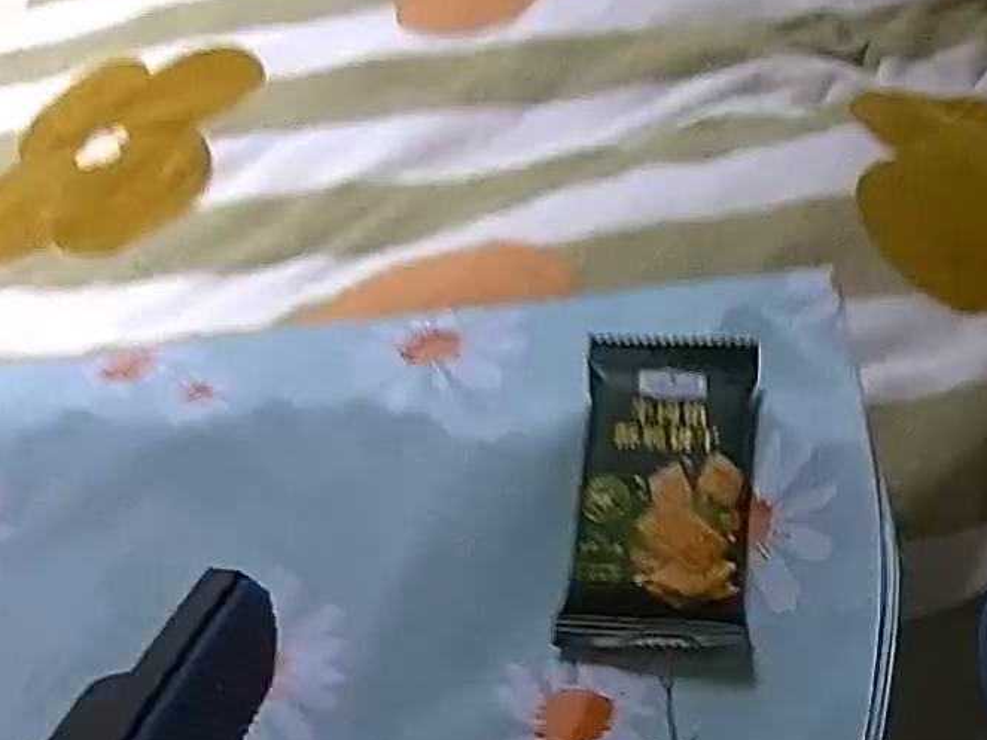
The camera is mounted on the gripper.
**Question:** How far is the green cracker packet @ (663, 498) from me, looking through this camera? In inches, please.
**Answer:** 9.9

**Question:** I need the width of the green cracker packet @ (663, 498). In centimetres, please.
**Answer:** 4.9

